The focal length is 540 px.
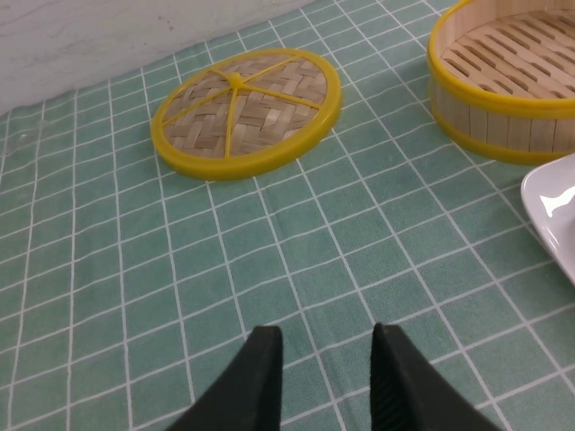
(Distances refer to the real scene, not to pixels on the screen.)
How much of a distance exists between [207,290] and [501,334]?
0.25 metres

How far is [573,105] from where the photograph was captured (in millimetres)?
426

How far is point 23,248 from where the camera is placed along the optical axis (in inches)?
22.93

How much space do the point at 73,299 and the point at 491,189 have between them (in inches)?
15.63

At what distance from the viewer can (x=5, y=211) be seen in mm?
640

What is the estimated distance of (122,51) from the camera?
775 millimetres

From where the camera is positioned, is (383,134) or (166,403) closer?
(166,403)

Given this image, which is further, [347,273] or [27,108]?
[27,108]

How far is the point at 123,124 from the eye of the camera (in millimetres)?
714

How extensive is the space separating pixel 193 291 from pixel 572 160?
344 mm

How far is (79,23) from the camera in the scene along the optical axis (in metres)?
0.73

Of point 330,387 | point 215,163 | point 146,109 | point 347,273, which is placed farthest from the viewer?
point 146,109

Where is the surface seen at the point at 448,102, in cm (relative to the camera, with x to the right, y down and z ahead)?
(15.0, -10.6, 50.0)

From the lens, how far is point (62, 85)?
0.78m

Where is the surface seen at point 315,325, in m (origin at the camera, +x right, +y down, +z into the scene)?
(0.023, 0.088, 0.428)

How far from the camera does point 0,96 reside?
76.7cm

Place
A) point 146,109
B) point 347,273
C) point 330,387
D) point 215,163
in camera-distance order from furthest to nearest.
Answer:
point 146,109, point 215,163, point 347,273, point 330,387

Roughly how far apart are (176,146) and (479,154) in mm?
317

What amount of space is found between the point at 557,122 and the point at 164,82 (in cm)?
52.2

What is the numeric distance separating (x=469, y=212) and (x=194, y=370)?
268 mm

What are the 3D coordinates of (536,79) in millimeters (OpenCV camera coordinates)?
(241, -131, 520)

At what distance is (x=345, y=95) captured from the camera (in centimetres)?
64.0

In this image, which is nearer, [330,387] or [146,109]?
[330,387]
